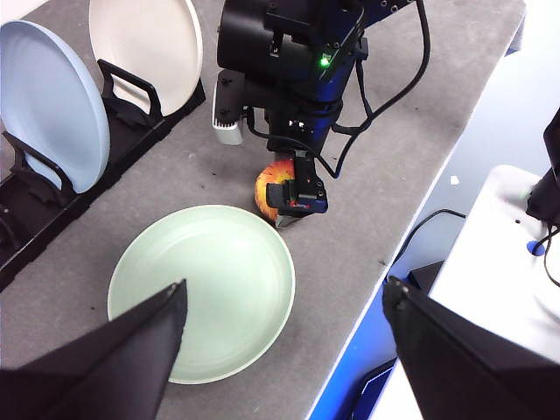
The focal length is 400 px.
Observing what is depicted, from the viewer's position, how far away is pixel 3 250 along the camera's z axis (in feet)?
1.515

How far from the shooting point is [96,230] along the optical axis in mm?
495

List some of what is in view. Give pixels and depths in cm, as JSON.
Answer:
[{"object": "apple", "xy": [262, 192], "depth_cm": 45.2}, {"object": "beige plate", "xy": [145, 43], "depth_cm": 55.1}]

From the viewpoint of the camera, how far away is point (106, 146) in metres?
0.438

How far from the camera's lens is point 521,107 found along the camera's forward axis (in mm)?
1383

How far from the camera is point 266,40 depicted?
0.312 meters

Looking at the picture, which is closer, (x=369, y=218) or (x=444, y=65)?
(x=369, y=218)

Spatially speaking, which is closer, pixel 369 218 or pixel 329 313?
pixel 329 313

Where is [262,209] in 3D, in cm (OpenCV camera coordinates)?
(-2.9, -0.1, 46.6)

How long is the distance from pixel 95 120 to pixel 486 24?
65.0 cm

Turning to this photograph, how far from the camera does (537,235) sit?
0.468m

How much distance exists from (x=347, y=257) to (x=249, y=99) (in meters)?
0.215

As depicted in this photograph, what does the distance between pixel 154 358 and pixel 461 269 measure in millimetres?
417

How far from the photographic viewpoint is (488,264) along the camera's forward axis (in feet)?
1.486

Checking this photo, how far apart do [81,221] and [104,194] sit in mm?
45

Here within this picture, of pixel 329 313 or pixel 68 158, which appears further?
pixel 68 158

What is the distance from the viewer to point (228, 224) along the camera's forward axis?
1.570ft

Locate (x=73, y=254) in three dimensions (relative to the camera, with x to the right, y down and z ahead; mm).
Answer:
(-255, 52, 479)
